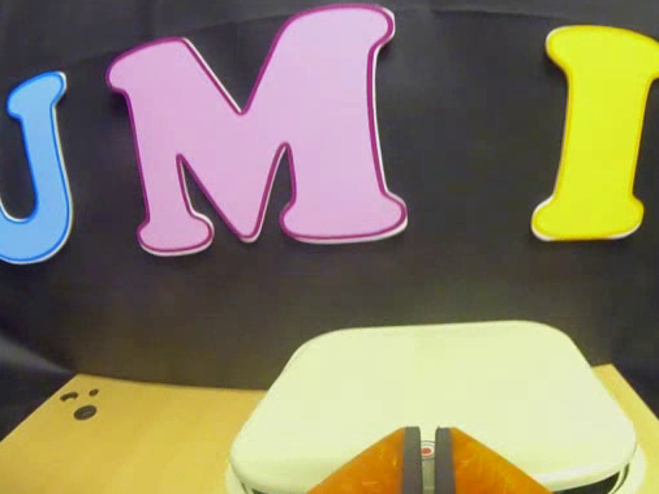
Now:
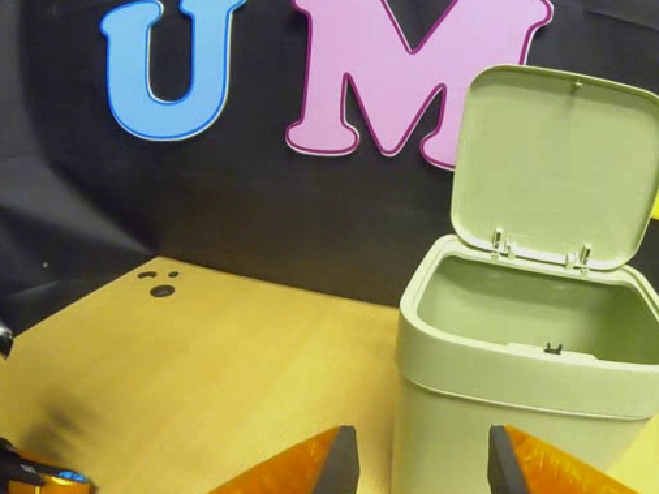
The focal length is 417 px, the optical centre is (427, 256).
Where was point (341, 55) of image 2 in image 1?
[169, 134]
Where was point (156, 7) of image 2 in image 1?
out of view
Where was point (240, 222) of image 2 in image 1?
[132, 333]
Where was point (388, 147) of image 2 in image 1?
[246, 231]
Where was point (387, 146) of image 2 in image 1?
[245, 230]
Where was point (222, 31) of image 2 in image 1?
[50, 131]
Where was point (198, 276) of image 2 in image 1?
[118, 391]
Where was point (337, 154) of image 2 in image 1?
[196, 250]
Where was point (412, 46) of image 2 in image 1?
[240, 105]
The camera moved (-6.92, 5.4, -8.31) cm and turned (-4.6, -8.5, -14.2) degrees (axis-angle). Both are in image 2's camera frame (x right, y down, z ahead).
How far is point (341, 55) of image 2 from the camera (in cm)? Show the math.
Same point in image 1: (169, 134)
Lens distortion: too large to triangulate
Depth by eye ≈ 49.9 cm
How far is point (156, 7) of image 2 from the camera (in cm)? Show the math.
Same point in image 1: out of view, so can't triangulate
Depth by eye ≈ 44.7 cm
